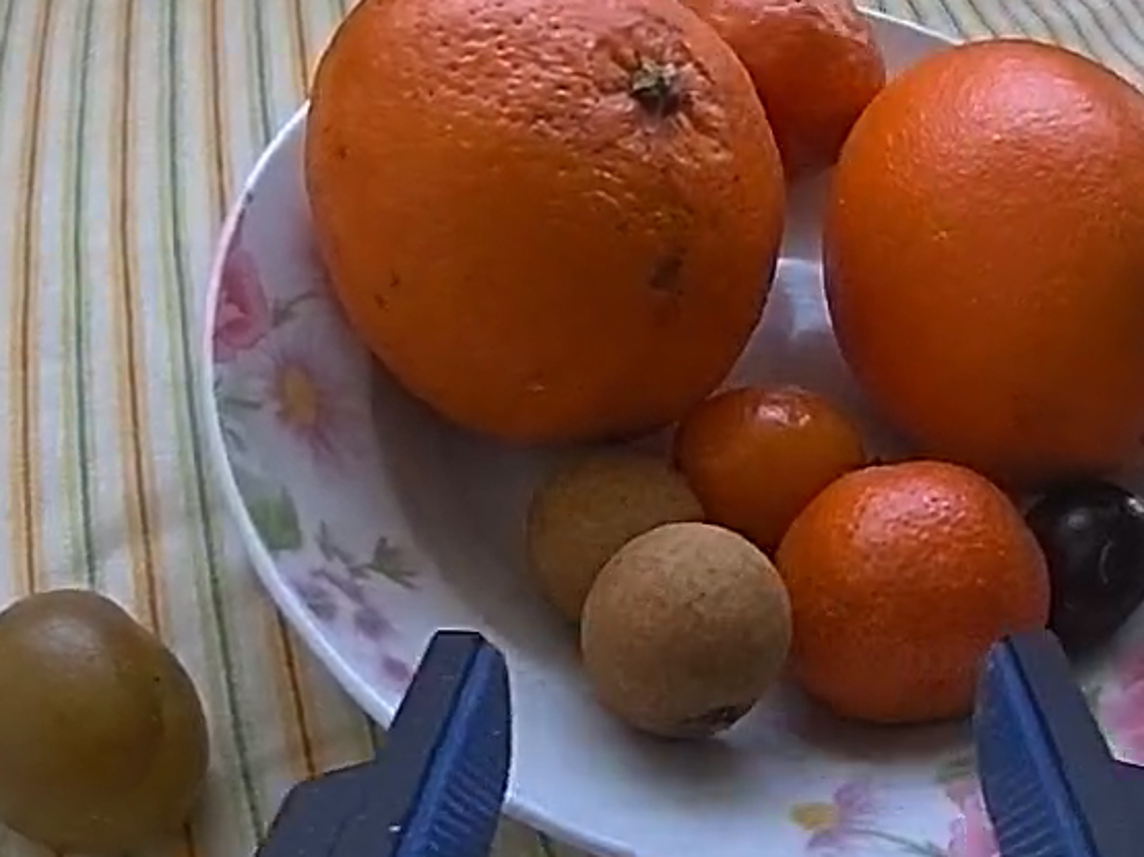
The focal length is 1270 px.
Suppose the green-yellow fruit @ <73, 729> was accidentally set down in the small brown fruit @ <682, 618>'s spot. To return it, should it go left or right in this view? left
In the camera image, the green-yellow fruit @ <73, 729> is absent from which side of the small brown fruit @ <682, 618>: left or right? right
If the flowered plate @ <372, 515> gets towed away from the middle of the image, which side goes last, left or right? right
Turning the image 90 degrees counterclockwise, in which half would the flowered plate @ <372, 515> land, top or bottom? bottom
